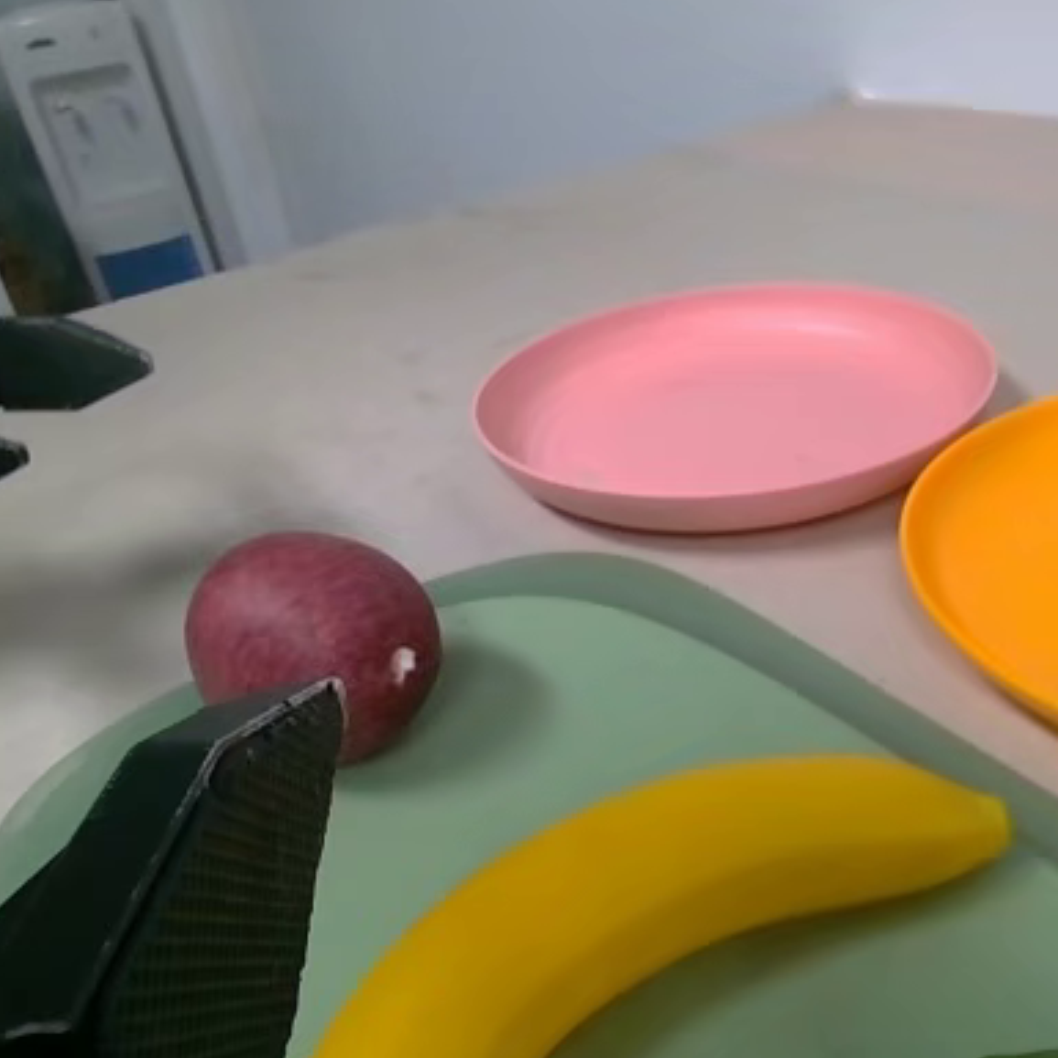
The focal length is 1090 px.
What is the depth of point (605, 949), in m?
0.199
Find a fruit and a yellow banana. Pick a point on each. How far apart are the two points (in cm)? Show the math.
Fruit: pixel (295, 608), depth ≈ 26.6 cm
Yellow banana: pixel (691, 858), depth ≈ 20.9 cm
Offset in the image plane ≈ 10.5 cm
Depth offset = 26.6 − 20.9 = 5.7 cm
Total distance = √(offset in the image plane² + depth offset²) = √(10.5² + 5.7²) = 11.9 cm
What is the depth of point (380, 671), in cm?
26.7
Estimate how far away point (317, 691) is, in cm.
9.6
